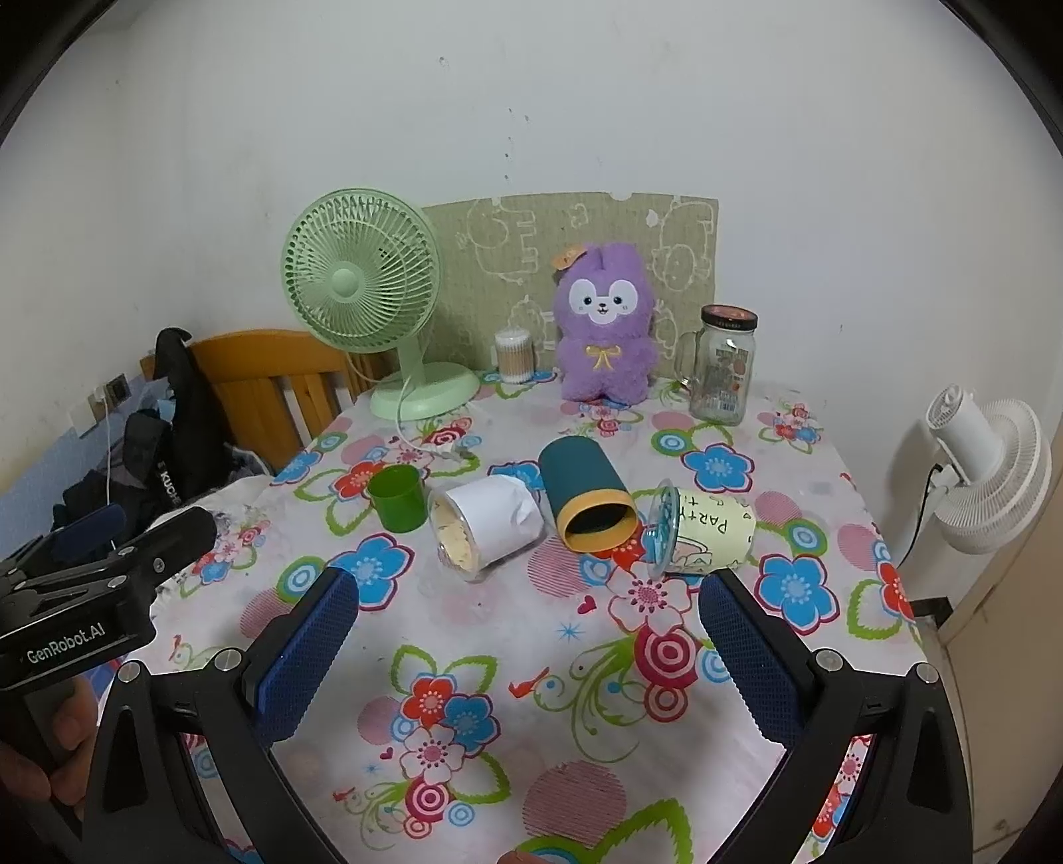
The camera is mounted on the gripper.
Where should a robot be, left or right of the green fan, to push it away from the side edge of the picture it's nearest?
left
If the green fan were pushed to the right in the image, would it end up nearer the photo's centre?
yes
